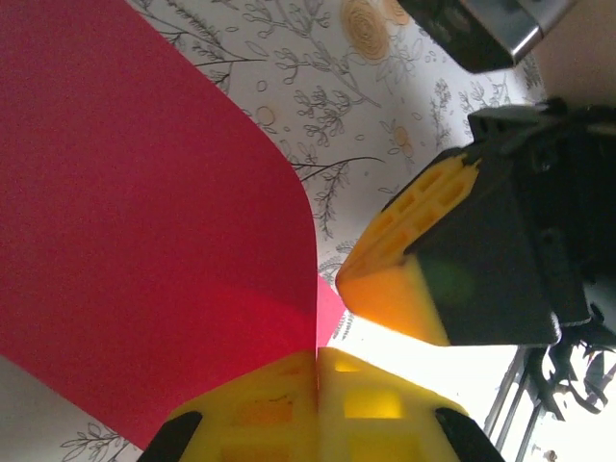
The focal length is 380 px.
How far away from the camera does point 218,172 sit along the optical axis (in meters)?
0.149

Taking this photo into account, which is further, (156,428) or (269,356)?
(269,356)

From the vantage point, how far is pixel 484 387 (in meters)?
0.253

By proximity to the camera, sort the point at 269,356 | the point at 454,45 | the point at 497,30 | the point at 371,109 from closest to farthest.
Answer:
the point at 497,30 < the point at 454,45 < the point at 269,356 < the point at 371,109

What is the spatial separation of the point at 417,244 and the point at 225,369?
8.4 centimetres

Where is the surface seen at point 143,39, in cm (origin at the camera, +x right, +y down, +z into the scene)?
(-6.1, -7.0, 13.6)

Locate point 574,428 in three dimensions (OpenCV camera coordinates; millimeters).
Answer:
(234, 175, 330)

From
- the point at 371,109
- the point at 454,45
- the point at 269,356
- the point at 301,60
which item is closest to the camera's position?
the point at 454,45

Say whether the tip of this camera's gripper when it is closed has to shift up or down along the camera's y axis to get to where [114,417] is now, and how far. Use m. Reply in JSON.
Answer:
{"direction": "down", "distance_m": 0.025}

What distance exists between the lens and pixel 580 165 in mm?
103

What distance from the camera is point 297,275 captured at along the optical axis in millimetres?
166

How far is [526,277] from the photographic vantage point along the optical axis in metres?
0.109

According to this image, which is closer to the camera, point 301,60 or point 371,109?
point 301,60

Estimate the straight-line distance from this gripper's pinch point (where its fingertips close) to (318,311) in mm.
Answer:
78

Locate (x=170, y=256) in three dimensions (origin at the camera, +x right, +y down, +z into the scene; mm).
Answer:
(-50, 9, 133)

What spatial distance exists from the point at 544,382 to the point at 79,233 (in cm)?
33.5

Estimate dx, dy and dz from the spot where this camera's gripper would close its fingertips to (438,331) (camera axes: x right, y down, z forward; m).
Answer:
(0.038, -0.003, 0.023)

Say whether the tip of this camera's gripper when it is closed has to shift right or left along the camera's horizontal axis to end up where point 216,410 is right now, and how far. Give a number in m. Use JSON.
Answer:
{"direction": "left", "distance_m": 0.018}

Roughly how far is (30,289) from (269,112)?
0.370ft

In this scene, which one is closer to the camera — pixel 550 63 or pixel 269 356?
pixel 550 63

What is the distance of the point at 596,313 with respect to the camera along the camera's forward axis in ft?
0.396

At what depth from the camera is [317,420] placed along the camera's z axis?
6.1 cm

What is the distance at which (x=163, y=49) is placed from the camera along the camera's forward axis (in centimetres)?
13.9

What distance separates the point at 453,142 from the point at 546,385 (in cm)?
20.7

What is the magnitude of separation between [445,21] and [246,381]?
0.116 meters

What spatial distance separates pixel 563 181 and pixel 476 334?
5.1 cm

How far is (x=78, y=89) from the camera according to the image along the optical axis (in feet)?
0.400
